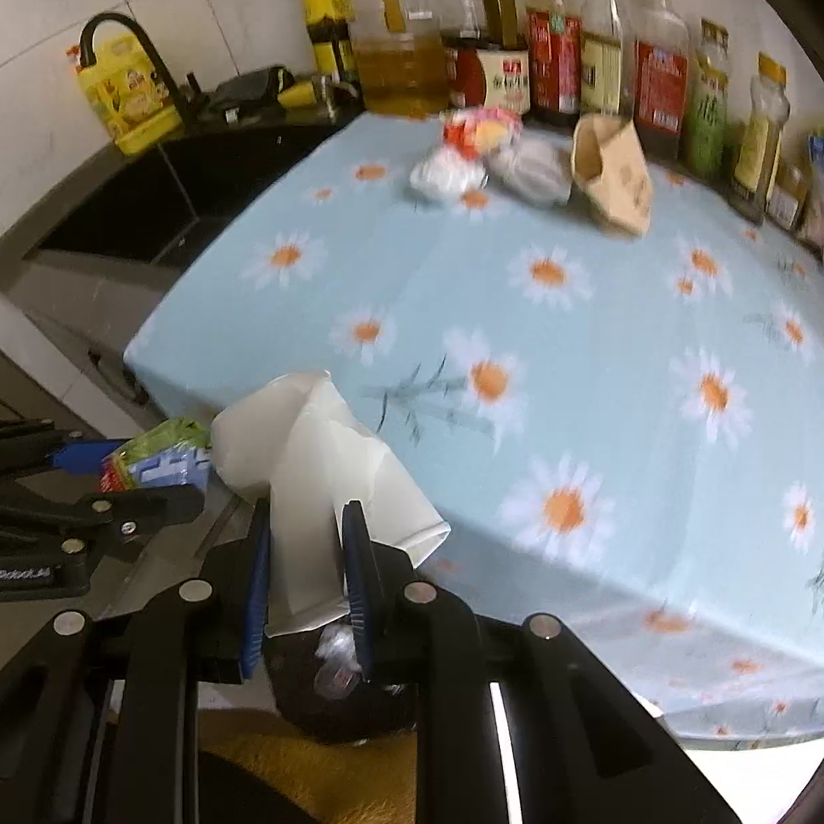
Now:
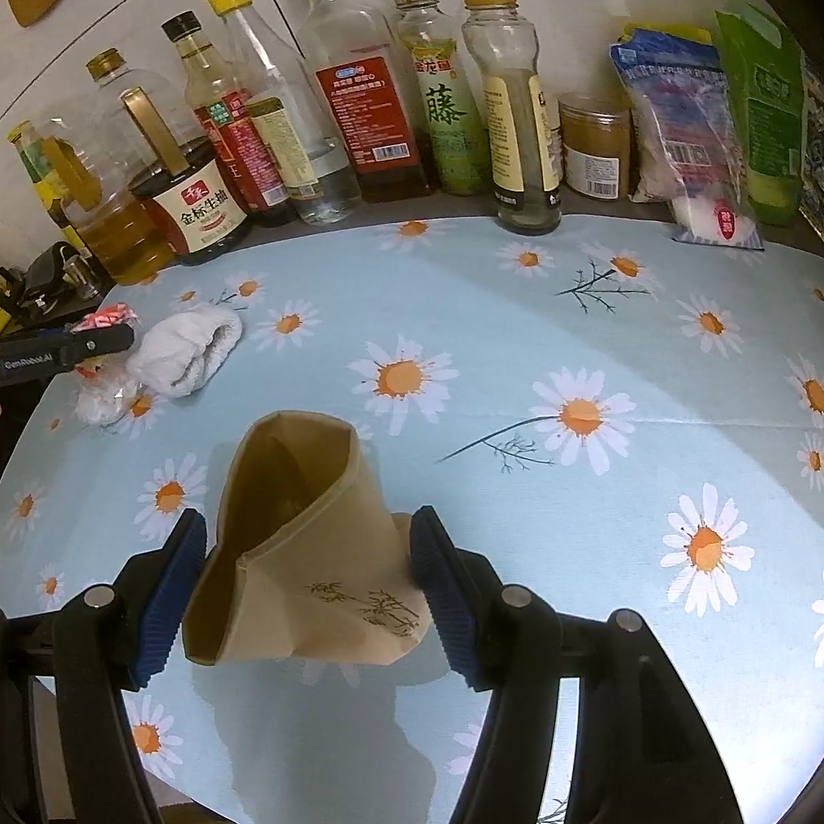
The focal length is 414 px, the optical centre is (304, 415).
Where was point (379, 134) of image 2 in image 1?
[663, 104]
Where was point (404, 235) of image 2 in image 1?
[671, 180]
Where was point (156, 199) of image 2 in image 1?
[479, 55]
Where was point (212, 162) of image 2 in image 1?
[526, 53]
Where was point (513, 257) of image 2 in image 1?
[745, 232]
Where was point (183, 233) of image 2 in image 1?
[485, 92]
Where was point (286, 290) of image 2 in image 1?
hidden
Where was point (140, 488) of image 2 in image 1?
[505, 259]
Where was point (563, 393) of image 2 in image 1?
[783, 315]
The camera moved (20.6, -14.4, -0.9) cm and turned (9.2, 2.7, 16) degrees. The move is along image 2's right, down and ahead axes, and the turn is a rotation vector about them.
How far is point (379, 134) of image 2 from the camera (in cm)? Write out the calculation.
Match in image 1: (663, 104)
Lens distortion: too large to triangulate
Estimated depth ≈ 28.7 cm
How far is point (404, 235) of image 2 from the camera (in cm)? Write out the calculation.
Match in image 1: (671, 180)
Lens distortion: too large to triangulate
Estimated depth ≈ 30.6 cm
